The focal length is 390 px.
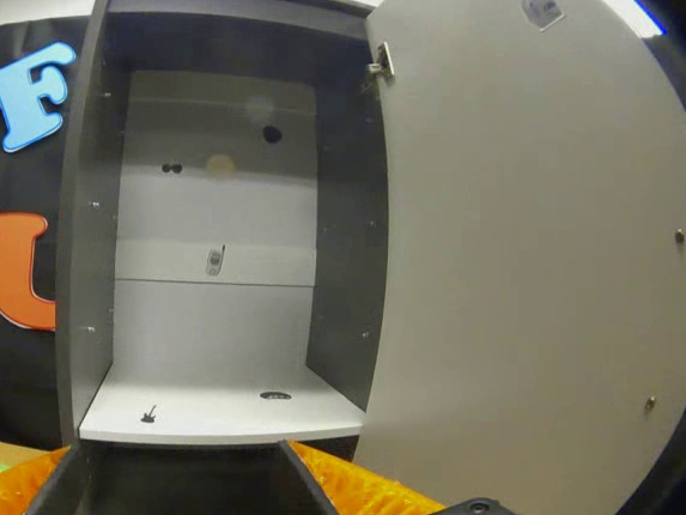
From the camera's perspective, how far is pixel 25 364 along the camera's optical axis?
2.059 feet

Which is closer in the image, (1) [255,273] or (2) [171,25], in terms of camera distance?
(2) [171,25]

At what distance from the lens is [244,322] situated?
629 millimetres

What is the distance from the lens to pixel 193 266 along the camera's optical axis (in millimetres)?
592

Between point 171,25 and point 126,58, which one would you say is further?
point 126,58

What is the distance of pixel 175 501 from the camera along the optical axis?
1.369 feet

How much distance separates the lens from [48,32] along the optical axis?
67.7 cm

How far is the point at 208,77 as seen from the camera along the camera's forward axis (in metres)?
0.610

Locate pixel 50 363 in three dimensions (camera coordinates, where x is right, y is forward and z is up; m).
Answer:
(-0.651, 0.654, -0.282)

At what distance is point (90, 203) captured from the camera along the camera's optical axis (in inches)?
13.26

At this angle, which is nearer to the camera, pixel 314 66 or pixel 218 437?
pixel 218 437

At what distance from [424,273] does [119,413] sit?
1.236 ft

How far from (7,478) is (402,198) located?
0.431m

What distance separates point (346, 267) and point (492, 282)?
0.977ft

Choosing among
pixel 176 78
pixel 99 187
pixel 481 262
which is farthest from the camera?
pixel 176 78

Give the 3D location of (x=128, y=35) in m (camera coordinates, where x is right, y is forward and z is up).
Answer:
(-0.253, 0.390, 0.366)

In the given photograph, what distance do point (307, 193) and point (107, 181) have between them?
35.1 cm

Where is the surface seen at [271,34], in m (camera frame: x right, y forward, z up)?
(-0.063, 0.448, 0.353)

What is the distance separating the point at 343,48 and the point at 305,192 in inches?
11.68

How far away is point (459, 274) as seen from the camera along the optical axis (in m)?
0.334

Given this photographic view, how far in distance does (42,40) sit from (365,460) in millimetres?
1315

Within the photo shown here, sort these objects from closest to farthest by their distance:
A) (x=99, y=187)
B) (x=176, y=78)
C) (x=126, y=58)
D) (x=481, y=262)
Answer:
(x=481, y=262) → (x=99, y=187) → (x=126, y=58) → (x=176, y=78)

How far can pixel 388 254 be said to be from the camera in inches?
18.03
